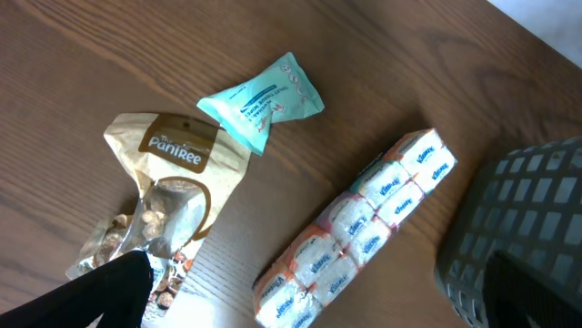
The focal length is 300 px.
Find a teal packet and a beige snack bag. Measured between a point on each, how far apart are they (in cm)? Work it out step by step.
Teal packet: at (275, 98), depth ≈ 32.4 cm
Beige snack bag: at (183, 158), depth ≈ 31.0 cm
Gap across the image ≈ 11.7 cm
Depth gap = 32.4 - 31.0 = 1.4 cm
Total distance = sqrt(gap across the image^2 + depth gap^2) = sqrt(11.7^2 + 1.4^2) = 11.8 cm
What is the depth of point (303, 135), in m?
0.374
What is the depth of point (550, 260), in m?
0.244
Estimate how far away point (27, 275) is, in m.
0.320
